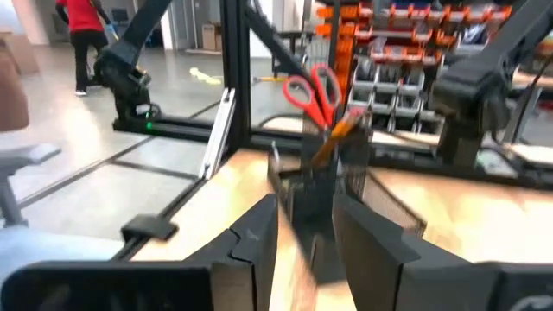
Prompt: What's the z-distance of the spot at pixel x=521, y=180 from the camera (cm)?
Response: Estimated at 40.0 centimeters.

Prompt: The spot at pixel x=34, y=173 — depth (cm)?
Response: Around 194.6 centimeters.

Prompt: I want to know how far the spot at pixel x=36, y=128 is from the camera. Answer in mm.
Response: About 2709 millimeters from the camera.

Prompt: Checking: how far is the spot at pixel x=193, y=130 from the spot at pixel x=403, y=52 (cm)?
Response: They're about 173.0 centimeters apart.

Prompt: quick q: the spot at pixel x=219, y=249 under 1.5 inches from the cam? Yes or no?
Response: no

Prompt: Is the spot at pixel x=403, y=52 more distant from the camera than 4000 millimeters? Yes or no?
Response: no

